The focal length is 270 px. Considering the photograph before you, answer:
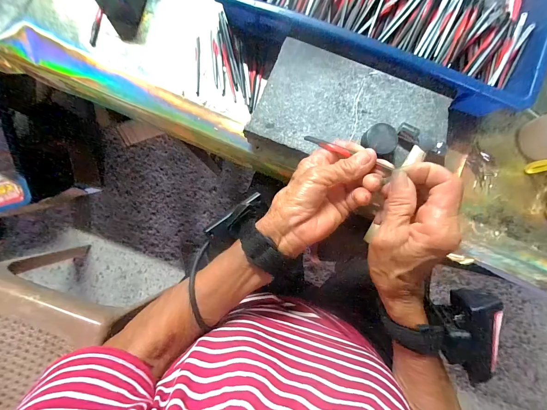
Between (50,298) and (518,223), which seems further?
(50,298)

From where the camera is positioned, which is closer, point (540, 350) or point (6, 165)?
point (6, 165)

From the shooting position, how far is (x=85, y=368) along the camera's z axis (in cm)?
21.1

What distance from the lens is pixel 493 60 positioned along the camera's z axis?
1.192 ft

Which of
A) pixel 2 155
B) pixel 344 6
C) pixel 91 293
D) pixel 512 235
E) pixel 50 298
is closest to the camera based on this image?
pixel 344 6

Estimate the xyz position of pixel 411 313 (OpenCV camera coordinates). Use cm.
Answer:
(11.8, 9.3, 23.1)

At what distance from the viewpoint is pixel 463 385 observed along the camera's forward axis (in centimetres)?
92.0

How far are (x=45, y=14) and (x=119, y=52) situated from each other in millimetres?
116

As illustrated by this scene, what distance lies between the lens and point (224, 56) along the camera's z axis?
39.1 centimetres

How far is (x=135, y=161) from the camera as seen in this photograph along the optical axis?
91.1 cm

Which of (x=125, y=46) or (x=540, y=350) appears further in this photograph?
(x=540, y=350)

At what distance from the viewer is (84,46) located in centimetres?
39.0

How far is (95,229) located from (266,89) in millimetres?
835

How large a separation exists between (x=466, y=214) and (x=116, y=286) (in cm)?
98.2

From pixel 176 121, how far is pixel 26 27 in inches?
9.78

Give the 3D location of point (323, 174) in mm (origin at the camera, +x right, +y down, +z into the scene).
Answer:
(42, -26, 231)

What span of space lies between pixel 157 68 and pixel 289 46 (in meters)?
0.196

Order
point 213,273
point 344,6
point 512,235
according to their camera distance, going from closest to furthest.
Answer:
point 213,273 < point 344,6 < point 512,235

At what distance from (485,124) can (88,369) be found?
54.9 centimetres

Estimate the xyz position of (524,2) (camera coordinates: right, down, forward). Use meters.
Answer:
(0.363, -0.294, 0.393)

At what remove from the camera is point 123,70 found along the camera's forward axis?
1.289 ft

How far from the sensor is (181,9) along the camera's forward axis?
0.398m

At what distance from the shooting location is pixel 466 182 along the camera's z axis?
0.401 metres
